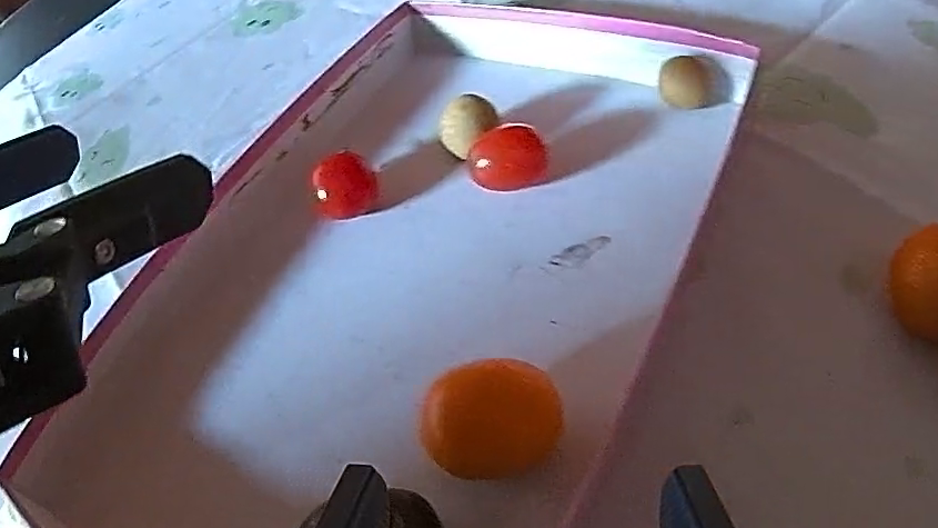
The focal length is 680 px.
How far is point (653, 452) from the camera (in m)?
0.200
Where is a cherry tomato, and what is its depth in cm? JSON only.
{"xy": [510, 157], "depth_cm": 25.3}
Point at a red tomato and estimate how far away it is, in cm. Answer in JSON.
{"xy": [343, 181], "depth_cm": 26.0}
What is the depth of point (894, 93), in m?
0.283
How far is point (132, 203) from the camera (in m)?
0.129
